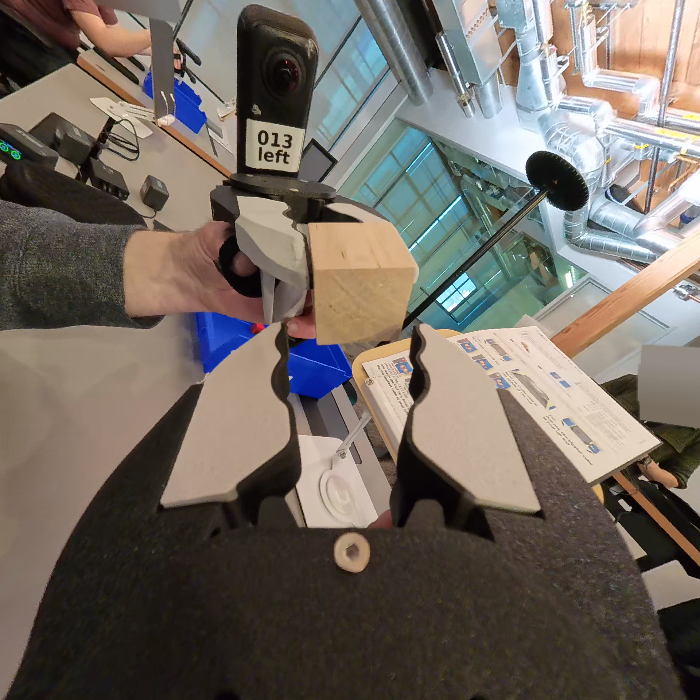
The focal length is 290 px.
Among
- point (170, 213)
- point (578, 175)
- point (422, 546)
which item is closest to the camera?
point (422, 546)

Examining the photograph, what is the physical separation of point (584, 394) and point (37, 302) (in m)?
0.722

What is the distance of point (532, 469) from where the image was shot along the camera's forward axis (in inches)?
2.64

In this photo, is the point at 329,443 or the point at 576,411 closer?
the point at 576,411

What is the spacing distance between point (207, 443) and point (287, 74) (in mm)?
215

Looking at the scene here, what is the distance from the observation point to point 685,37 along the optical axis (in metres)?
2.118

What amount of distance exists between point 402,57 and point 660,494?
202.47 inches

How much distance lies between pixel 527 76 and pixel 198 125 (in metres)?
2.824

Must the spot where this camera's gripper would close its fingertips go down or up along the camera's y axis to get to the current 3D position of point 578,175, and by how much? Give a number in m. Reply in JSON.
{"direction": "up", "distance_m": 0.856}

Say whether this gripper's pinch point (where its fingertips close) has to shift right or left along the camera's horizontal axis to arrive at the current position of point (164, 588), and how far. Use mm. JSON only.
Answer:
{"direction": "left", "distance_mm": 29}

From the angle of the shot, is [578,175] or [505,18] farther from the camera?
[505,18]

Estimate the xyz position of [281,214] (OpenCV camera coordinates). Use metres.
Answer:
(-0.035, -0.069, 0.150)

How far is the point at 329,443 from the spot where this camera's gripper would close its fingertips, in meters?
0.472

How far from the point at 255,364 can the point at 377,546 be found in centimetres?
6.7

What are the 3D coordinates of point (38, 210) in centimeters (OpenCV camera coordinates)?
(-25.5, -11.4, 24.0)

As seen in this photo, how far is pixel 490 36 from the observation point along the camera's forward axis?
2760mm

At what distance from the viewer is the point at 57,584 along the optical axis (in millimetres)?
48

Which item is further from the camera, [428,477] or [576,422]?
[576,422]

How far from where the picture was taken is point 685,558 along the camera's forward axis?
3.517 ft

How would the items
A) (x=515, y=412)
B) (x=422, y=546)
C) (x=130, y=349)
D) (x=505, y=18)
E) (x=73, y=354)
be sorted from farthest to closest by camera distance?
1. (x=505, y=18)
2. (x=130, y=349)
3. (x=73, y=354)
4. (x=515, y=412)
5. (x=422, y=546)

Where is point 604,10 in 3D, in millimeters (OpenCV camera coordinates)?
(2012, -2688, 2324)

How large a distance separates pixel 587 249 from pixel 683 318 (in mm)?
1096

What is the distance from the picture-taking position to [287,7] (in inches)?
141.50

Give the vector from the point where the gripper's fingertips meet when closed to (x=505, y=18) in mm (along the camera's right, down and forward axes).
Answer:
(1230, -2617, 2187)

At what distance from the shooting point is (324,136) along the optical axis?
188.74 inches

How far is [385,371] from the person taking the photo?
484 millimetres

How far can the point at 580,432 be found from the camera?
17.09 inches
